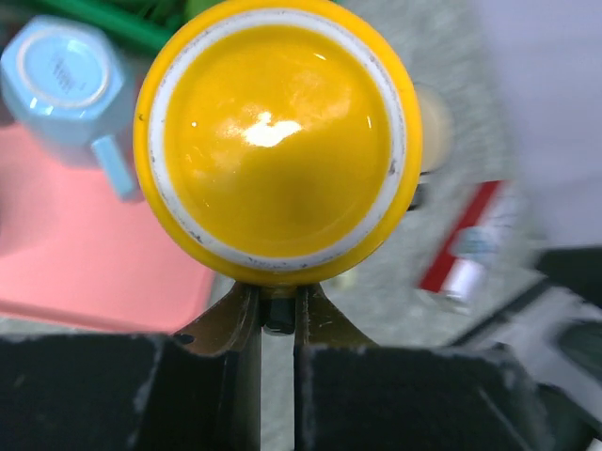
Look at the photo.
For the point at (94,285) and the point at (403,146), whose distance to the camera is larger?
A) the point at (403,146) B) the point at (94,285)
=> B
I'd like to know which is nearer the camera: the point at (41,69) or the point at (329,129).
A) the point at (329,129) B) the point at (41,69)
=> A
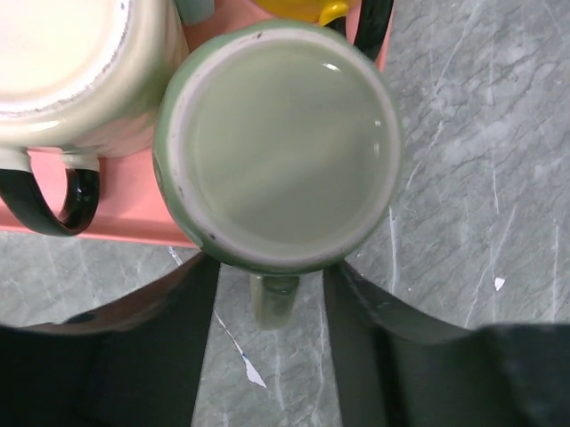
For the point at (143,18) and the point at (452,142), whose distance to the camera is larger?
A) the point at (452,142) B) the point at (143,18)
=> A
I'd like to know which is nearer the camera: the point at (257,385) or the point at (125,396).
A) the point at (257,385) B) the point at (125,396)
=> B
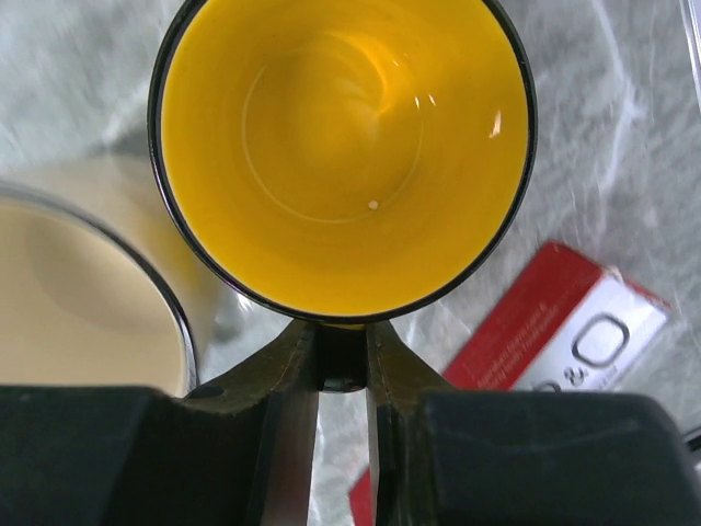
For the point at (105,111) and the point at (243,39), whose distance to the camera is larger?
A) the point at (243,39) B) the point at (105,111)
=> B
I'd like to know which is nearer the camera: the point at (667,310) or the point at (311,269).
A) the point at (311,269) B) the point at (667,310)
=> A
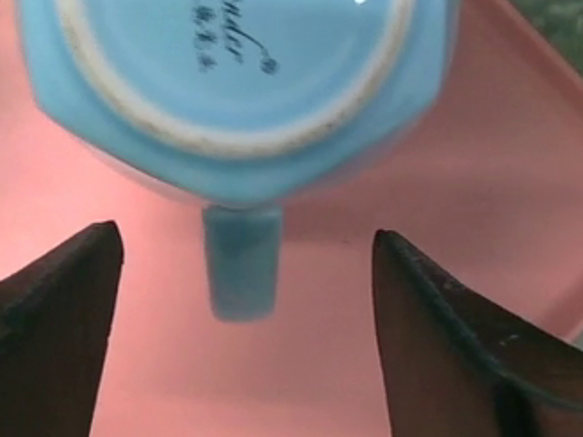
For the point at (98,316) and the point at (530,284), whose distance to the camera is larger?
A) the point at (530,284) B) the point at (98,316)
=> A
